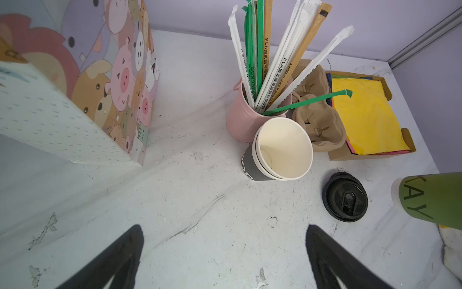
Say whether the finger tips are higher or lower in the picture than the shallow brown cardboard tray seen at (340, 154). lower
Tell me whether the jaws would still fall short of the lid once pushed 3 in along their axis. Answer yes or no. yes
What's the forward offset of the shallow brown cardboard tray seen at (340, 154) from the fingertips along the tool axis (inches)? about 10.1 in
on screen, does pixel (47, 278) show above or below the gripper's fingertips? below
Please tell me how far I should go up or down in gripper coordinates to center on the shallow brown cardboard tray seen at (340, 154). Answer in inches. 4.0 in down
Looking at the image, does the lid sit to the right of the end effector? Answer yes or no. yes
